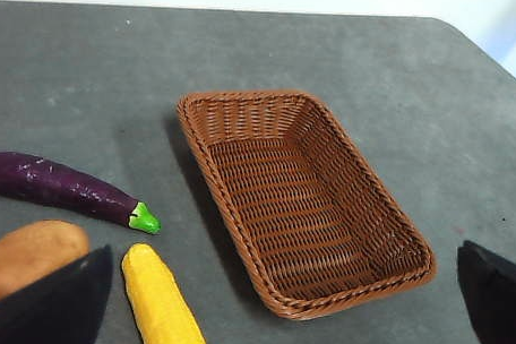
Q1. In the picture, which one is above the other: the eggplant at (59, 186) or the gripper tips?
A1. In the picture, the eggplant at (59, 186) is above the gripper tips.

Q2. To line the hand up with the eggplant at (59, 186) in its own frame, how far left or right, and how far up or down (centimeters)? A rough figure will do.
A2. Move the gripper 21 cm left and 12 cm down.

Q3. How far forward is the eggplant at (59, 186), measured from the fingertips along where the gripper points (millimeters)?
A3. That'd be 318 mm.

